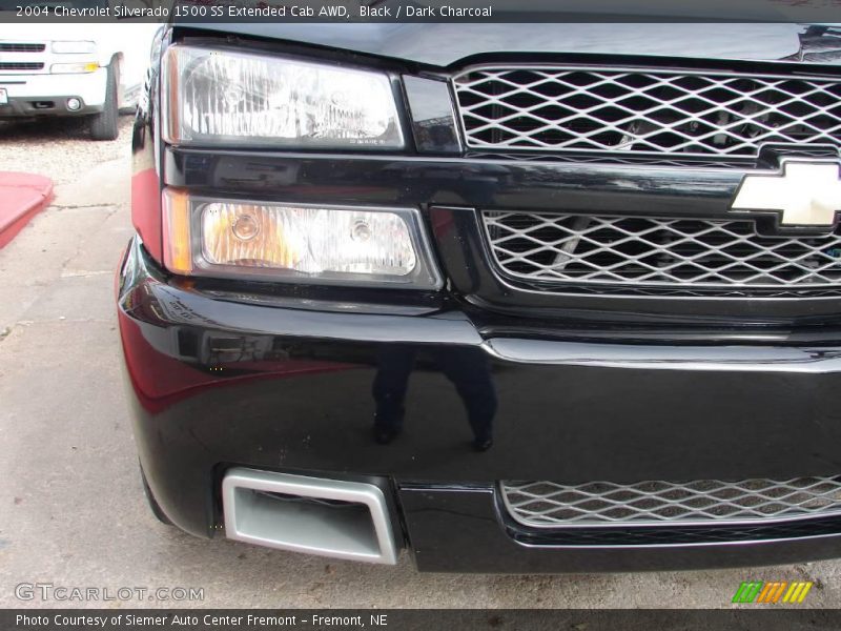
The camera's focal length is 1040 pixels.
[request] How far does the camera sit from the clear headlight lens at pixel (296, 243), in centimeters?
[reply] 175 centimeters
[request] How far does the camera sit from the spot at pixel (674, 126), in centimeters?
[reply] 175 centimeters
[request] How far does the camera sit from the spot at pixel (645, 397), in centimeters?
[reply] 173 centimeters
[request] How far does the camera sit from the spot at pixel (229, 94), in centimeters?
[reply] 171 centimeters
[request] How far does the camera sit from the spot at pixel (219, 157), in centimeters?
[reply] 170 centimeters
